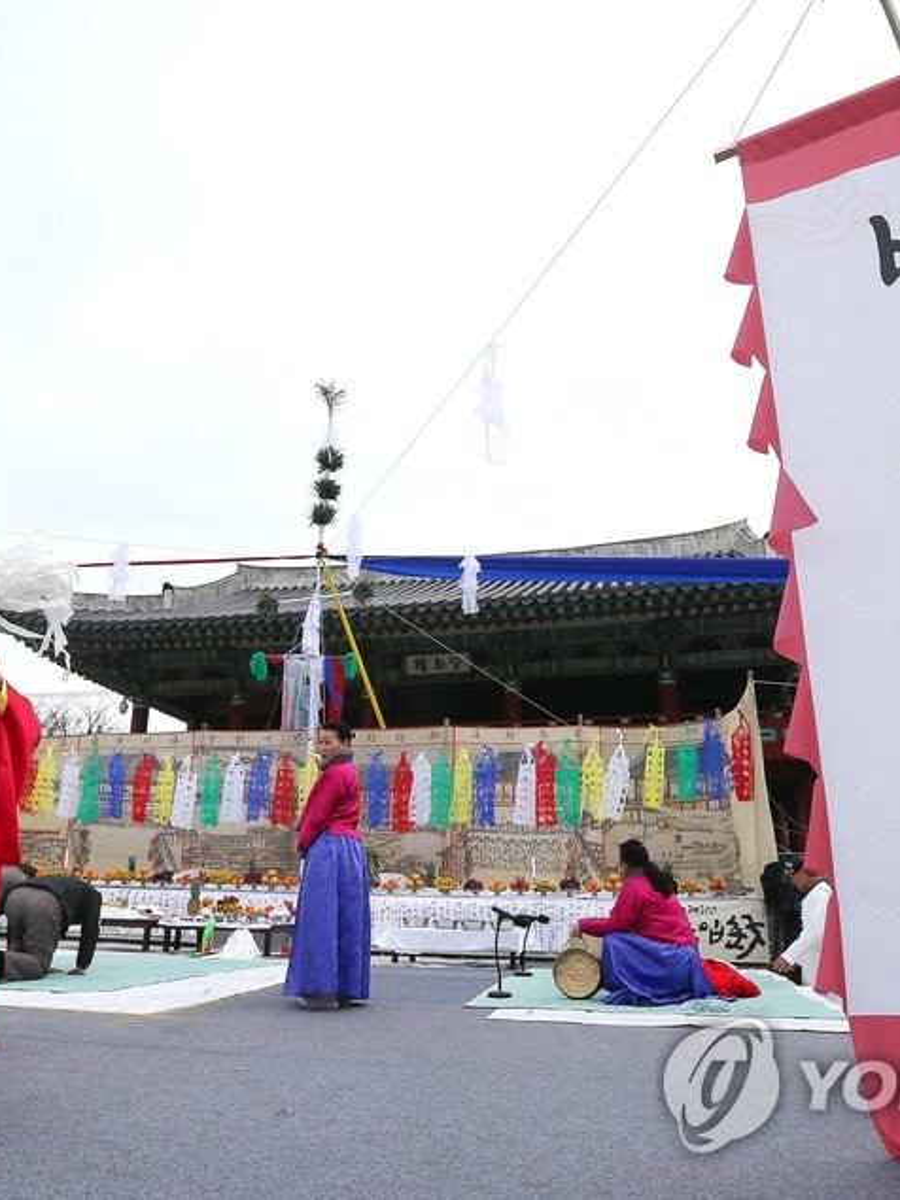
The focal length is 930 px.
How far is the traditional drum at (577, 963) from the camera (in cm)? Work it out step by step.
Edges: (577, 935), (577, 1000)
Real span ≈ 39.1 cm
Span in pixels = 1000 − 935 = 65 px
Depth = focal length × real span ÷ span in pixels = 930 × 39.1 ÷ 65 = 559.4 cm
